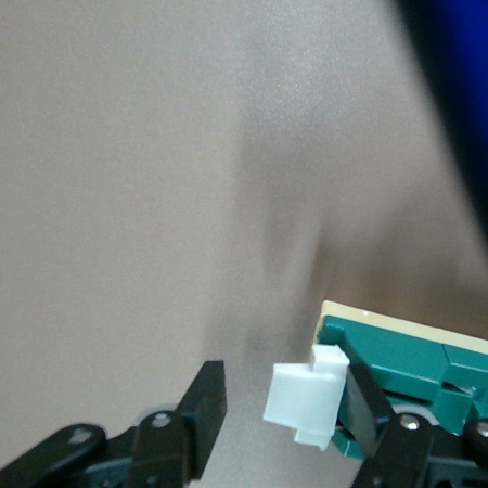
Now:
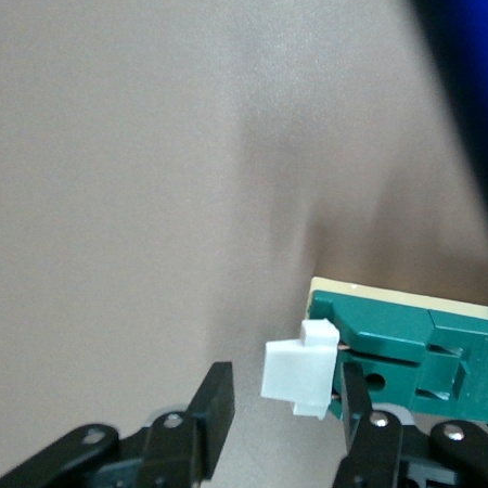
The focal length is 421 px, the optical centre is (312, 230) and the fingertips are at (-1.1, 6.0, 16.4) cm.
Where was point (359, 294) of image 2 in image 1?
[371, 322]
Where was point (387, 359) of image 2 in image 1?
[398, 395]
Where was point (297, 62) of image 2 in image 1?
[322, 81]
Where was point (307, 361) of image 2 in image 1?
[314, 388]
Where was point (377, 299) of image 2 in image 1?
[390, 329]
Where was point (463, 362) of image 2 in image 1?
[476, 403]
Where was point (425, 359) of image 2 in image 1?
[438, 397]
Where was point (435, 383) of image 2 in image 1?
[446, 423]
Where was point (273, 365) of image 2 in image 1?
[279, 389]
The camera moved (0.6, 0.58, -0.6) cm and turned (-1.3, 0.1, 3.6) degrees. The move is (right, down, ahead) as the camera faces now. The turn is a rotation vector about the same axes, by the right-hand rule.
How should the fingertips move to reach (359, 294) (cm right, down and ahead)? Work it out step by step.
In image 1: (371, 322)
Lens distortion: small
Corrected for the turn = (371, 322) rotated by (1.3, -0.1, -3.6) degrees = (375, 308)
Disparity in x = 375 - 359 = 16 px
Pixels from centre = 375 - 312 = 63 px
Depth = (focal length · move right - pixels from centre · move ahead) / disparity = (421 · 0.6 - 63 · (-0.6)) / 16 = (252.6 - (-37.8)) / 16 = 290.4 / 16 = 18.1 cm
Right of the camera = (x - centre x) · depth / focal length = (359 - 312) · 18.1 / 421 = 2.0 cm
Down from the camera = (y - centre y) · depth / focal length = (294 - 230) · 18.1 / 421 = 2.8 cm
Offset = (right, down, depth) - fingertips = (2.0, 2.8, 18.1) - (-1.1, 6.0, 16.4) = (3.1, -3.2, 1.7) cm
Between the fingers? no
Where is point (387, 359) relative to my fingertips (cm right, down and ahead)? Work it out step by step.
In image 1: (398, 395)
Lens distortion: small
Corrected for the turn = (398, 395) rotated by (1.3, -0.1, -3.6) degrees = (406, 378)
Disparity in x = 406 - 387 = 19 px
Pixels from centre = 406 - 312 = 94 px
Depth = (focal length · move right - pixels from centre · move ahead) / disparity = (421 · 0.6 - 94 · (-0.6)) / 19 = (252.6 - (-56.4)) / 19 = 309 / 19 = 16.3 cm
Right of the camera = (x - centre x) · depth / focal length = (387 - 312) · 16.3 / 421 = 2.9 cm
Down from the camera = (y - centre y) · depth / focal length = (359 - 230) · 16.3 / 421 = 5.0 cm
Offset = (right, down, depth) - fingertips = (2.9, 5.0, 16.3) - (-1.1, 6.0, 16.4) = (4.0, -1.0, -0.1) cm
Between the fingers? maybe
